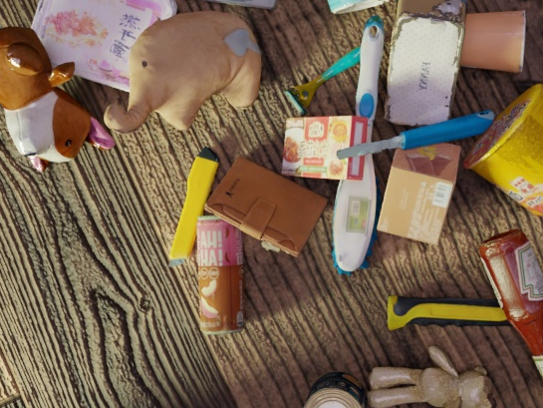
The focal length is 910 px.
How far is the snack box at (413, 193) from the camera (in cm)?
110.9
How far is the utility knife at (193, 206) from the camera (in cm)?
118.4
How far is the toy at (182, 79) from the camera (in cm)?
112.3
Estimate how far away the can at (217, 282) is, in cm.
115.4
